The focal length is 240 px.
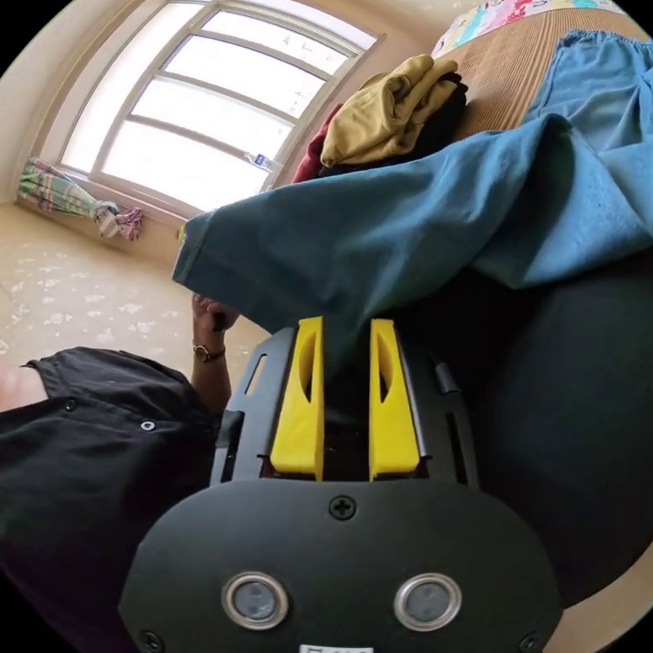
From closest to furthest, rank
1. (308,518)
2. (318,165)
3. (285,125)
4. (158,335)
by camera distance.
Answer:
1. (308,518)
2. (318,165)
3. (158,335)
4. (285,125)

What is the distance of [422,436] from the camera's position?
0.063 meters

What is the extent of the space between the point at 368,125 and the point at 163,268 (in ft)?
4.606

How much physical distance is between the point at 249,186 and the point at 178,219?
0.492 m

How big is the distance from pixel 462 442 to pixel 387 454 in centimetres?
2.4

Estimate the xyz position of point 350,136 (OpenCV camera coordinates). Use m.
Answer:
(0.041, -0.374, 0.378)

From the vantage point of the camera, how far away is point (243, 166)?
1.260 metres

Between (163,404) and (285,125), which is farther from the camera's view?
(285,125)

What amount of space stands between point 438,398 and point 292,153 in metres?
1.558

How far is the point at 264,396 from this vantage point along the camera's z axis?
0.079m

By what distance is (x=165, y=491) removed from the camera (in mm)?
149

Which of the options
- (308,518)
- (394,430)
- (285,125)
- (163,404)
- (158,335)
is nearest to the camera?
(308,518)

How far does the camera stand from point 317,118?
110.7 centimetres

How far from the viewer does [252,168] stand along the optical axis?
1.271 meters

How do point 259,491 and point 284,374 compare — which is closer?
point 259,491

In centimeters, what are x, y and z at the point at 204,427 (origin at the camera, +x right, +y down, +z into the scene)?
(-14.3, 11.6, 24.0)

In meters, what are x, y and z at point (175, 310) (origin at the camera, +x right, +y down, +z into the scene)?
(-0.700, -0.073, 0.972)

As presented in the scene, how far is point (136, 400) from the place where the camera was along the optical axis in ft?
0.663

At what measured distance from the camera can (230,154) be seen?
1.210m

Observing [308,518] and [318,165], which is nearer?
[308,518]

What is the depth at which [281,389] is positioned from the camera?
0.081 m

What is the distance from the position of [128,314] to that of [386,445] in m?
1.046

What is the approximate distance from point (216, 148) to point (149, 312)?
1123 millimetres
